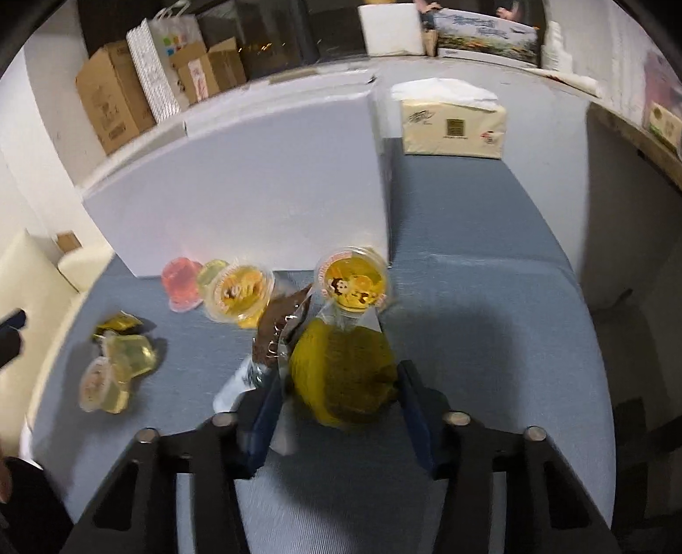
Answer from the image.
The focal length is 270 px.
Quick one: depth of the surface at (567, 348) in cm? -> 12.2
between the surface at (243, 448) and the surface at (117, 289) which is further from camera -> surface at (117, 289)
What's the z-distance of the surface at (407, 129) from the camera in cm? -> 29.2
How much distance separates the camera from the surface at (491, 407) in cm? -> 11.3
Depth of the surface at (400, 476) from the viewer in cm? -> 10.0
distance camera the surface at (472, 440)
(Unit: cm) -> 6.1
